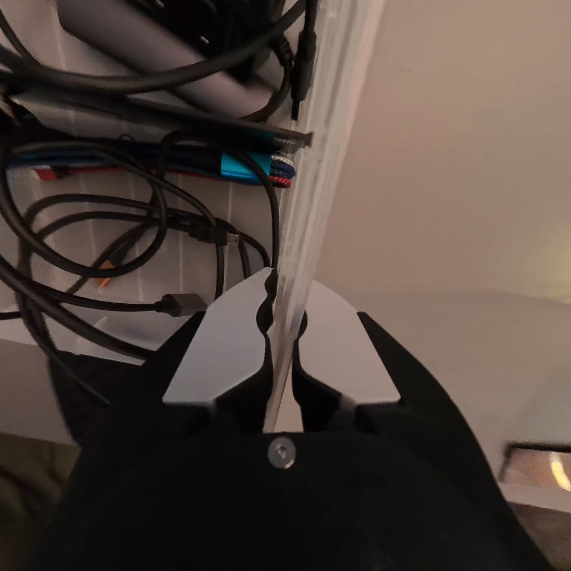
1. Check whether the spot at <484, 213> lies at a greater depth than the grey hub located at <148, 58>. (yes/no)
yes
